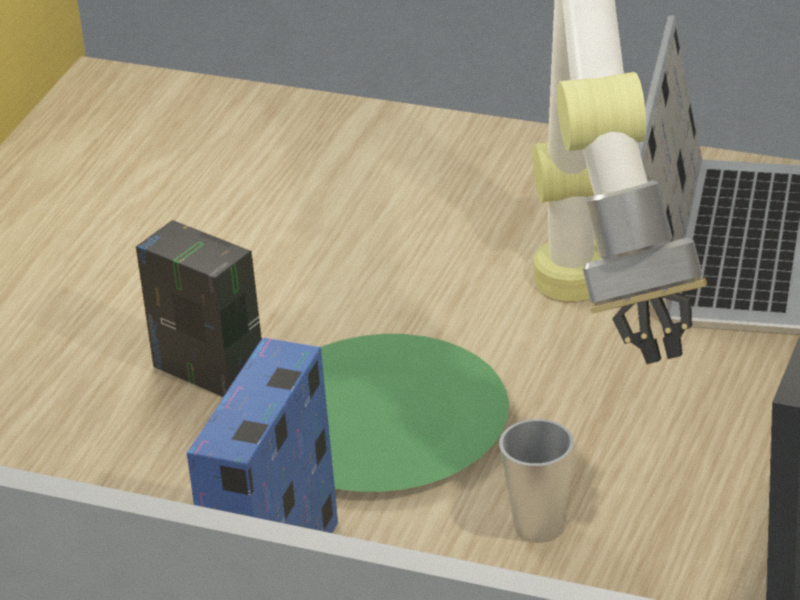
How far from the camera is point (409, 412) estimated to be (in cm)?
257.9

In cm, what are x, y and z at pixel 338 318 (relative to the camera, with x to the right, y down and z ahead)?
(-6.5, 2.0, 272.4)

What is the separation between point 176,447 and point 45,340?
246 mm

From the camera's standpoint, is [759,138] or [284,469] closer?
[284,469]

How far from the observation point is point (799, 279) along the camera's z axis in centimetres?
271.0

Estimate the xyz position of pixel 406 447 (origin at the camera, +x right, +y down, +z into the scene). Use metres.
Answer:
(0.006, 0.146, 2.534)

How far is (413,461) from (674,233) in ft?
1.372

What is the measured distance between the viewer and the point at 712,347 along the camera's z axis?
2643 millimetres

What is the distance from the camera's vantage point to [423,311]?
8.940ft

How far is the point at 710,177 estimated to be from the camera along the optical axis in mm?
2879

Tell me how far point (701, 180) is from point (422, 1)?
2153 mm

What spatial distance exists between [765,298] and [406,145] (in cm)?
51.9

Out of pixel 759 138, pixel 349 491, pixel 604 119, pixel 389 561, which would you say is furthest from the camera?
pixel 759 138

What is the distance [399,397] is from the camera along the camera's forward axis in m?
2.600

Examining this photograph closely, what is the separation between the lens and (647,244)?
2.221 metres

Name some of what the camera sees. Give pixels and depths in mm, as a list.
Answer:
- plate (408, 410): 2582 mm
- cup (537, 477): 2355 mm

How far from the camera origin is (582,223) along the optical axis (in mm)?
2683
